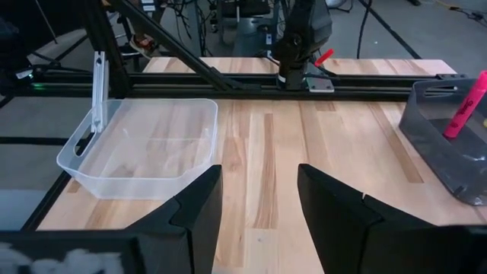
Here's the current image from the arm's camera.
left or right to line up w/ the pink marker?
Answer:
Right
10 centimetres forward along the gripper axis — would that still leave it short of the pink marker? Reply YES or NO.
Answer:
YES
